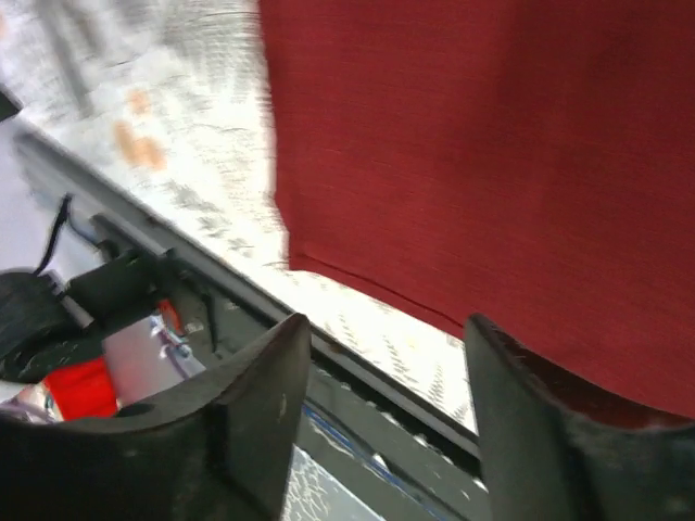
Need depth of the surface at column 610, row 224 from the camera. The depth is 15.7 centimetres.
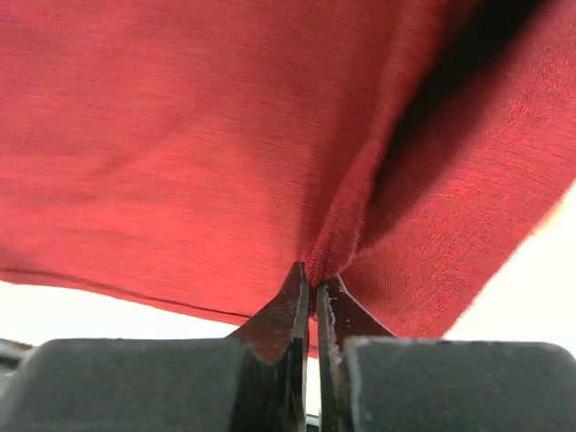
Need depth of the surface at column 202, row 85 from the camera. The depth is 18.8 centimetres.
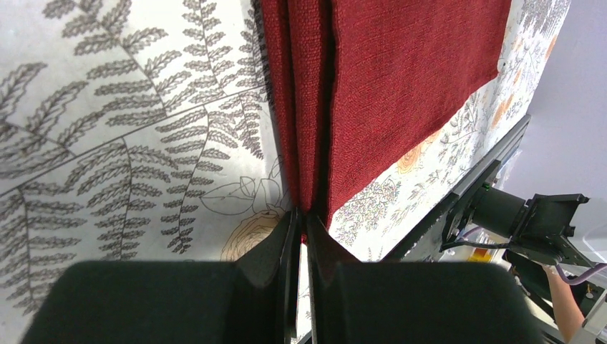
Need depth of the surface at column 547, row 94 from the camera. The depth is 60.8 centimetres.
